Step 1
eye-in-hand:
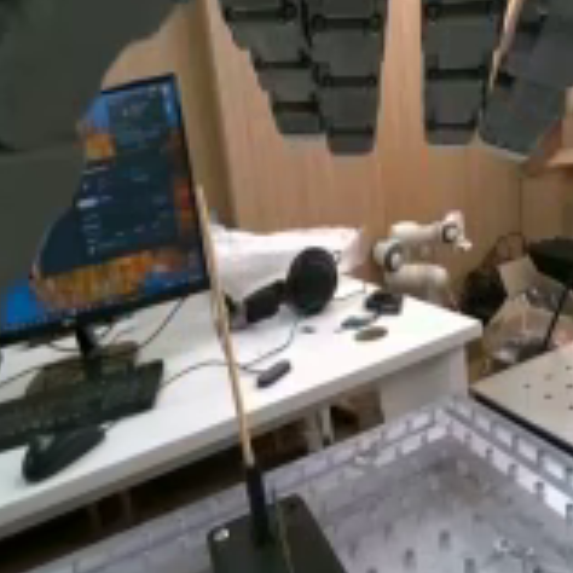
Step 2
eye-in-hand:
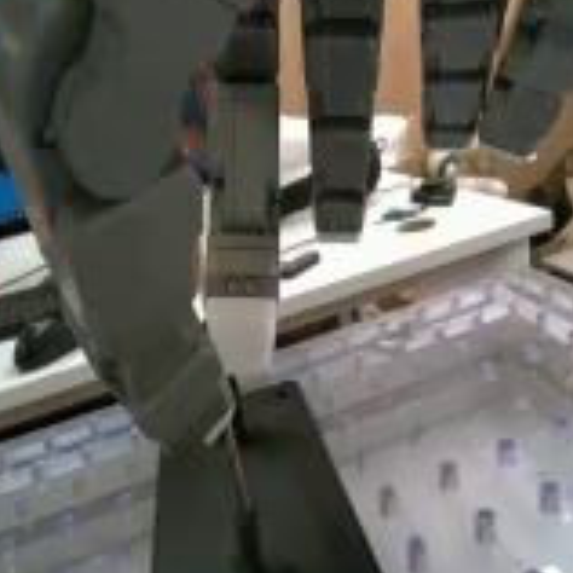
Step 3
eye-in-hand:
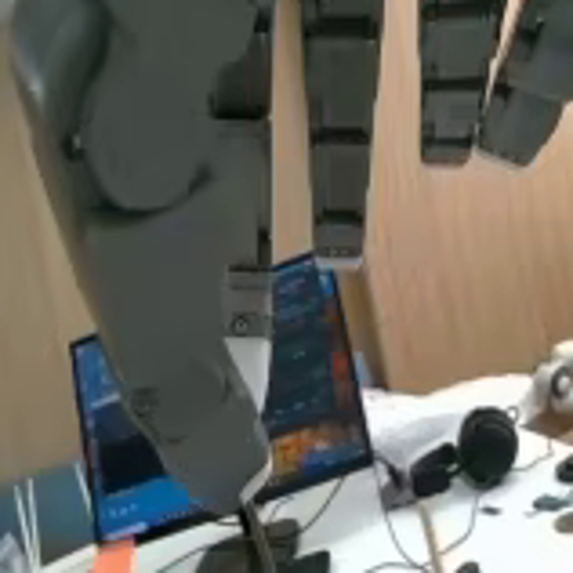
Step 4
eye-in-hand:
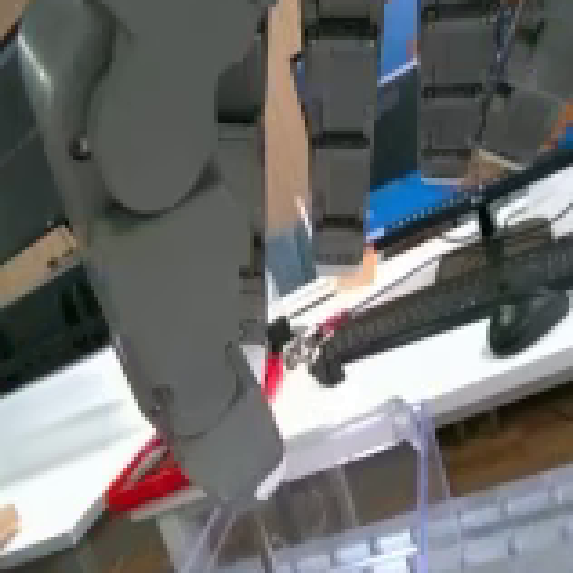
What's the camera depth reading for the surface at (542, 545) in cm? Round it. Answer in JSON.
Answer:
{"estimate_cm": 22}
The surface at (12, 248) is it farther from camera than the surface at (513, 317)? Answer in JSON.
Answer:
{"estimate": true}
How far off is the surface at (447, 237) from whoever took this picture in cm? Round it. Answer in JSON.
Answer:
{"estimate_cm": 111}
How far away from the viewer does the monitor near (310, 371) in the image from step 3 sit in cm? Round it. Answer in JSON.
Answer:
{"estimate_cm": 94}
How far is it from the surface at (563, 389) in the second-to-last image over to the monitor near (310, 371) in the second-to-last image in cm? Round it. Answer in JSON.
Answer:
{"estimate_cm": 181}
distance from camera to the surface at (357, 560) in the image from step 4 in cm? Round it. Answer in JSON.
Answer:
{"estimate_cm": 27}
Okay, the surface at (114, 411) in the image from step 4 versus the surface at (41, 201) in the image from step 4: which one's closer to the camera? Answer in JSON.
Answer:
{"estimate": "surface at (114, 411) in the image from step 4"}
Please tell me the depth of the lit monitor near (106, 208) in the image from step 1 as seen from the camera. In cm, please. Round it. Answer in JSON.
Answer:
{"estimate_cm": 98}
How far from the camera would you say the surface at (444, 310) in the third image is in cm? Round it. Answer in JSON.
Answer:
{"estimate_cm": 246}
